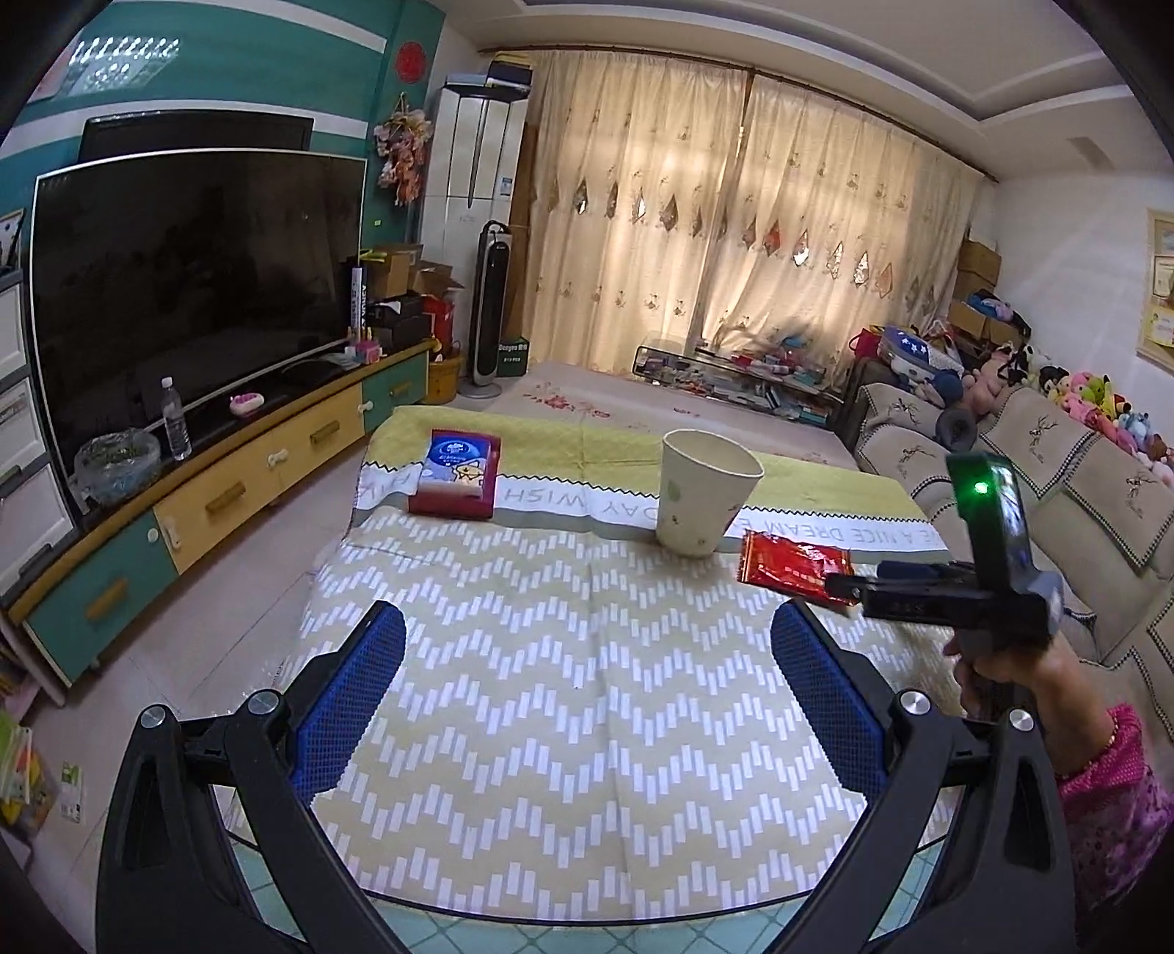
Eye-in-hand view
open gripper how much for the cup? 6.8 centimetres
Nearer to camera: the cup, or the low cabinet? The cup
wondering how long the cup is 9.9 centimetres
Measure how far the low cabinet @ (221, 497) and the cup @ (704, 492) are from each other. 131.7 centimetres
